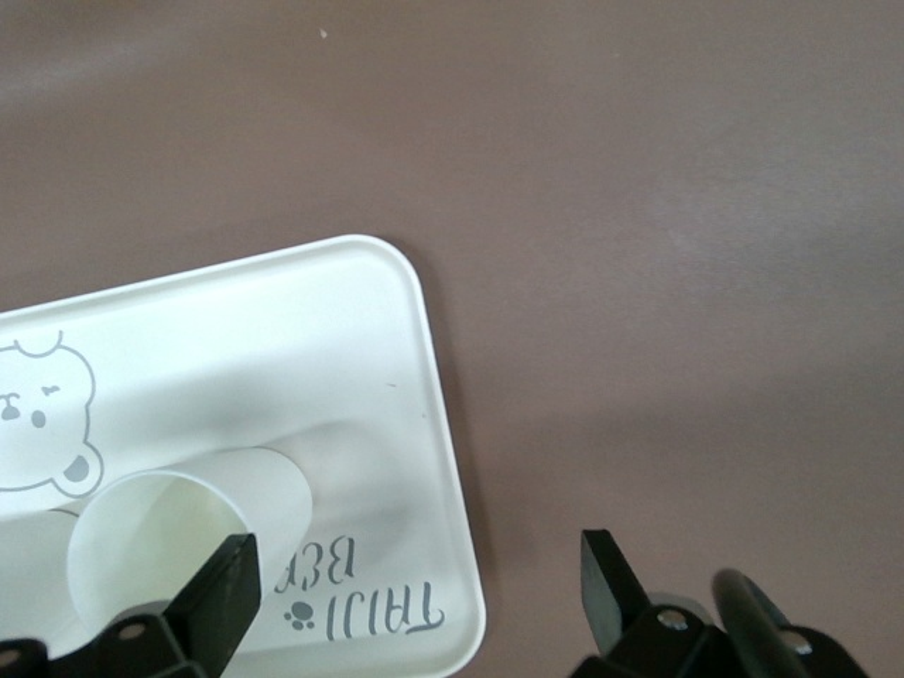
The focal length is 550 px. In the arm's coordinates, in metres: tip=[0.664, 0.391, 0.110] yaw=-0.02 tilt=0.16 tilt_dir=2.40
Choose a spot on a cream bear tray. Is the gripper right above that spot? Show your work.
Cream bear tray: pixel (297, 352)
Spot straight below the gripper: (456, 462)
Error right in the image ≈ -0.082 m
Error up in the image ≈ 0.053 m
Image right, in the arm's axes = (cos(yaw), sin(yaw)) = (cos(-0.02), sin(-0.02)) = (1.000, -0.020)
Image up, in the arm's axes = (-sin(yaw), cos(yaw)) = (0.020, 1.000)
Move = error right · image right + error up · image up = -0.082 · (1.000, -0.020) + 0.053 · (0.020, 1.000) = (-0.081, 0.055) m
New position = tip + move = (0.664, 0.391) + (-0.081, 0.055) = (0.583, 0.446) m
Distance to move = √((-0.081)² + 0.055²) = 0.098 m
Lined up (within 0.02 m)? 0.098 ≥ 0.02, so no
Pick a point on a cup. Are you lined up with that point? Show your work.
Cup: pixel (151, 526)
Spot straight below the gripper: (456, 462)
Error right in the image ≈ -0.138 m
Error up in the image ≈ -0.024 m
Image right, in the arm's axes = (cos(yaw), sin(yaw)) = (cos(-0.02), sin(-0.02)) = (1.000, -0.020)
Image up, in the arm's axes = (-sin(yaw), cos(yaw)) = (0.020, 1.000)
Move = error right · image right + error up · image up = -0.138 · (1.000, -0.020) + (-0.024) · (0.020, 1.000) = (-0.138, -0.021) m
New position = tip + move = (0.664, 0.391) + (-0.138, -0.021) = (0.526, 0.370) m
Distance to move = √((-0.138)² + (-0.021)²) = 0.140 m
Lined up (within 0.02 m)? 0.140 ≥ 0.02, so no
